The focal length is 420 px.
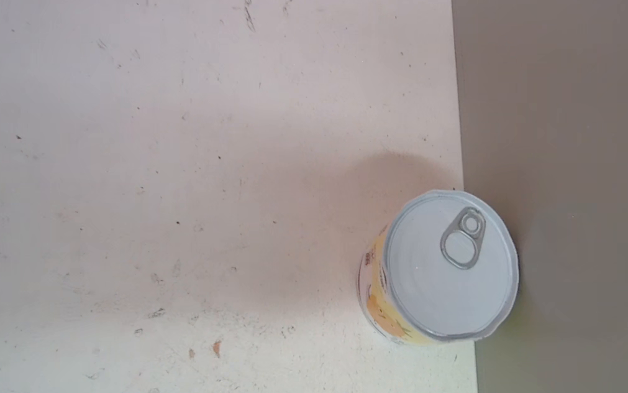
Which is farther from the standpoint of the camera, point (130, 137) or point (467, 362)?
point (130, 137)

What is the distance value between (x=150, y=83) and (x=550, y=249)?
0.800ft

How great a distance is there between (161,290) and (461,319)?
16.0cm

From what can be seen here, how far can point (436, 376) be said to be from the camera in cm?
23.7

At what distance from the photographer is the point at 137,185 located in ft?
0.858

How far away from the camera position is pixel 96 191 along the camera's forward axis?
258mm

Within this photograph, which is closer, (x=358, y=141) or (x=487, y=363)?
(x=487, y=363)

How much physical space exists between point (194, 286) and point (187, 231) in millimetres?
30

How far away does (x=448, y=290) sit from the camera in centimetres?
19.4

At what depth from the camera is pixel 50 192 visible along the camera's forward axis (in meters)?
0.256

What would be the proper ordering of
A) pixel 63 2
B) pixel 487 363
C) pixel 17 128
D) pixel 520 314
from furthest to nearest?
pixel 63 2 → pixel 17 128 → pixel 487 363 → pixel 520 314

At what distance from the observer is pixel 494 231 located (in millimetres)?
206

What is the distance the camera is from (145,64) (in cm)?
28.7

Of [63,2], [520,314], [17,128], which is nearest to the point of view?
[520,314]

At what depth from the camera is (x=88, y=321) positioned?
23.5 centimetres

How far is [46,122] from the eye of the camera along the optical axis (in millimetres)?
269

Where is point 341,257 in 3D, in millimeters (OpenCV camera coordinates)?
(19, 36, 257)

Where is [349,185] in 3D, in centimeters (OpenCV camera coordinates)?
(2.6, -0.5, 27.4)

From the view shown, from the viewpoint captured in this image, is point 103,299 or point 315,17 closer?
point 103,299

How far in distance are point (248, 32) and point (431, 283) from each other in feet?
0.655

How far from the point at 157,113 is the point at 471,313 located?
8.25 inches

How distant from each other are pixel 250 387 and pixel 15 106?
189mm

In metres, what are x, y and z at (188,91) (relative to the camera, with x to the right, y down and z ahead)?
(-0.071, -0.057, 0.284)
